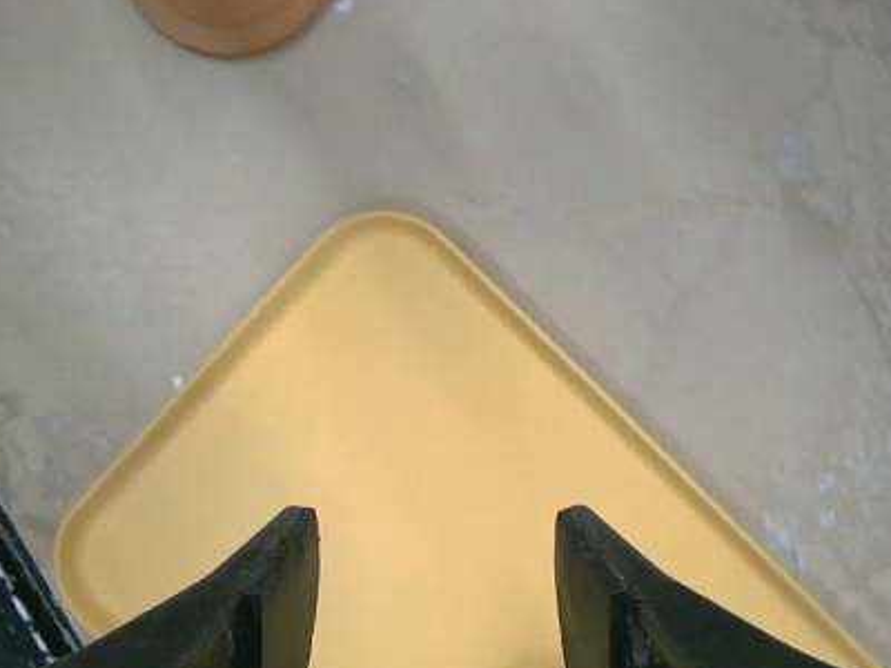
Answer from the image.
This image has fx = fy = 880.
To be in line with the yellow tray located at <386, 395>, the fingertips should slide 0.8 in to the left.
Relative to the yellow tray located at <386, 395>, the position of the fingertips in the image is lower.
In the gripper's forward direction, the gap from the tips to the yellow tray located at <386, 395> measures 6.0 in.
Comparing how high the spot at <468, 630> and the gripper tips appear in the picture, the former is lower.
